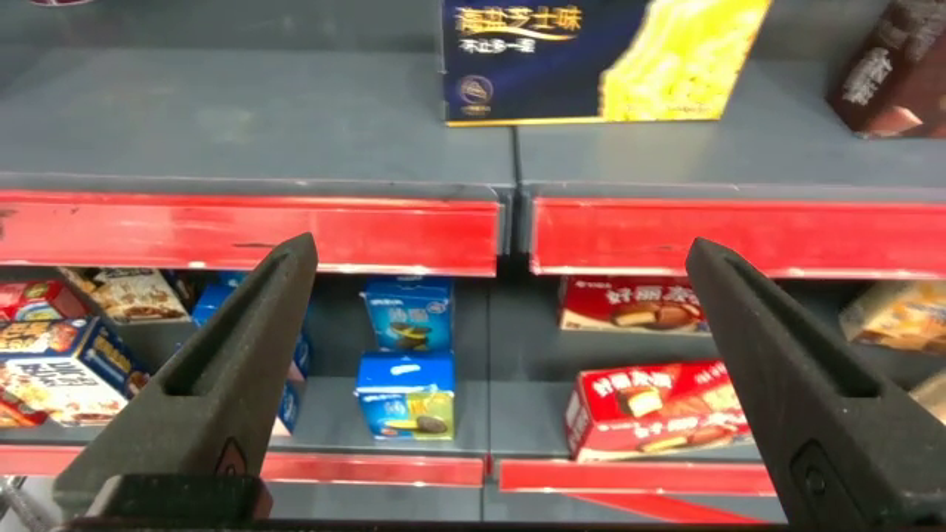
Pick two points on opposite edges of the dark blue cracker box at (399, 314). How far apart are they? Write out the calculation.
Actual span: about 9.4 cm
Edges: (370, 314), (451, 314)
Span in the image = 451 - 370 = 81 px
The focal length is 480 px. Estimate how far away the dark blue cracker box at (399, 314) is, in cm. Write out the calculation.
Depth = focal length * actual span / span in the image = 480 * 9.4 / 81 = 55.7 cm
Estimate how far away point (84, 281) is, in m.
0.60
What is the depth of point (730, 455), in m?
0.54
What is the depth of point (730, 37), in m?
0.24
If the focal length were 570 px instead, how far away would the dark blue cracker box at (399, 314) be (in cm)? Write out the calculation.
Depth = focal length * actual span / span in the image = 570 * 9.4 / 81 = 66.1 cm
